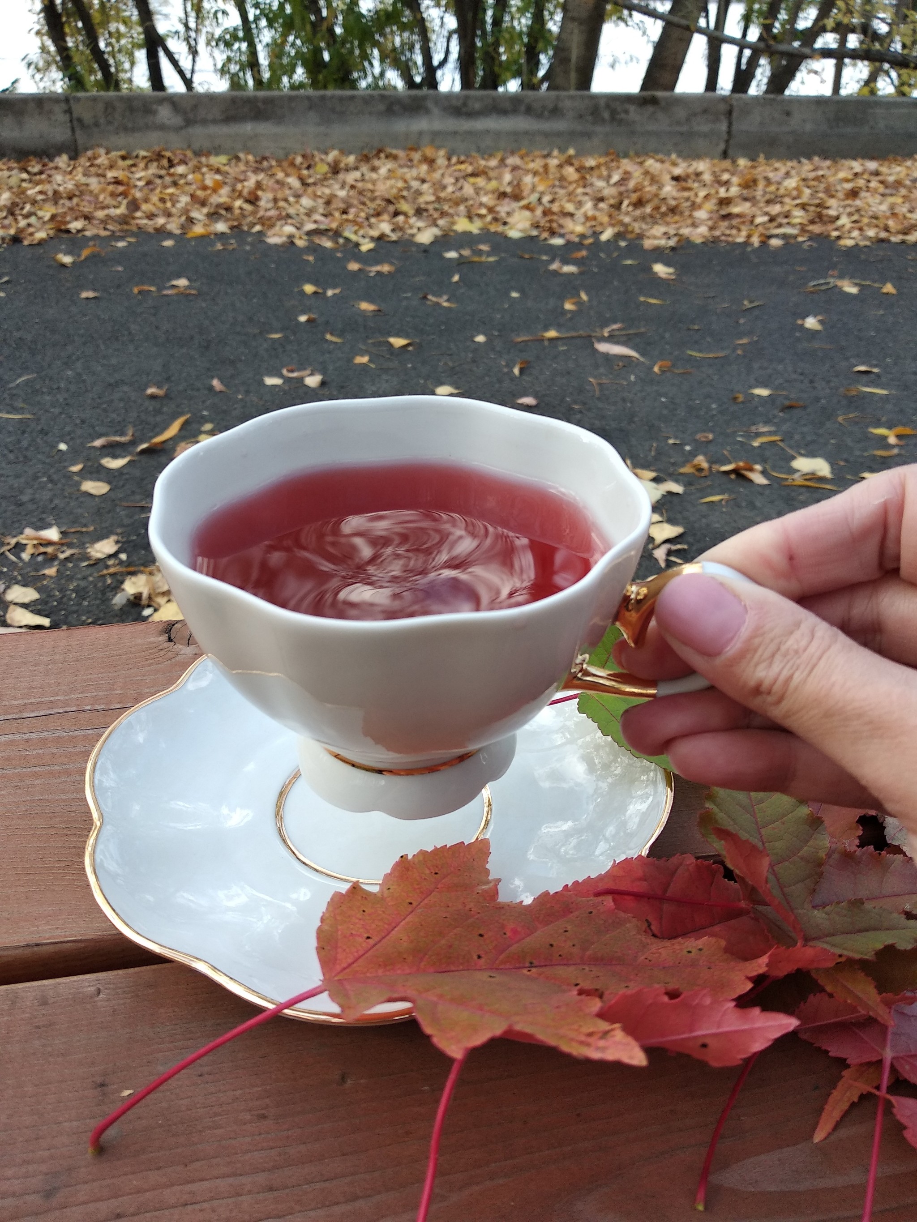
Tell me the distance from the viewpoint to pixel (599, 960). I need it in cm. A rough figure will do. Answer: Pixel (599, 960) sits about 22 cm away.
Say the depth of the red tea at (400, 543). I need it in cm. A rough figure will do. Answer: That's 28 cm.
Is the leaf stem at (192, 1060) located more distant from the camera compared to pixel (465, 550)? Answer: no
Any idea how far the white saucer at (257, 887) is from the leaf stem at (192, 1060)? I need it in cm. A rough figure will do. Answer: 6 cm or so.
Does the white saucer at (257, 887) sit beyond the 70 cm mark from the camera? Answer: no
